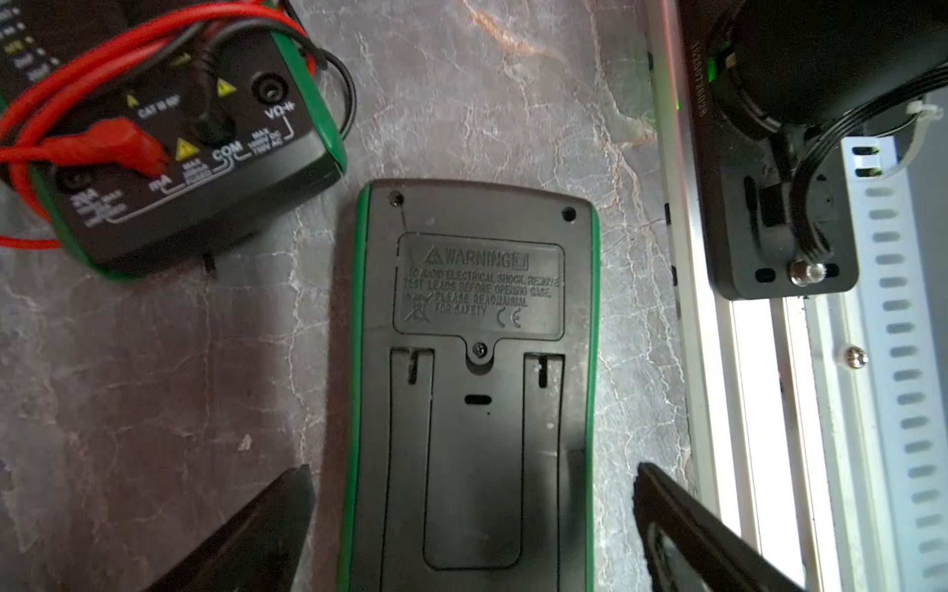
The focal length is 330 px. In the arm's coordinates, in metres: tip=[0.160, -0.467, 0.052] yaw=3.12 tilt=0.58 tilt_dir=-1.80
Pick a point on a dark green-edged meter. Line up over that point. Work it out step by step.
Dark green-edged meter: pixel (475, 276)
Spot straight below the gripper: (463, 457)
Error right in the picture ≈ 0.005 m
Error up in the picture ≈ 0.059 m
Picture right, in the arm's axes = (cos(yaw), sin(yaw)) = (cos(3.12), sin(3.12)) = (-1.000, 0.022)
Picture up, in the arm's axes = (-sin(yaw), cos(yaw)) = (-0.022, -1.000)
Move = error right × picture right + error up × picture up = 0.005 × (-1.000, 0.022) + 0.059 × (-0.022, -1.000) = (-0.006, -0.059) m
Target = tip + move = (0.160, -0.467) + (-0.006, -0.059) = (0.154, -0.526) m
Distance to move = √((-0.006)² + (-0.059)²) = 0.059 m
Lined up before moving (within 0.02 m)? 0.059 ≥ 0.02, so no
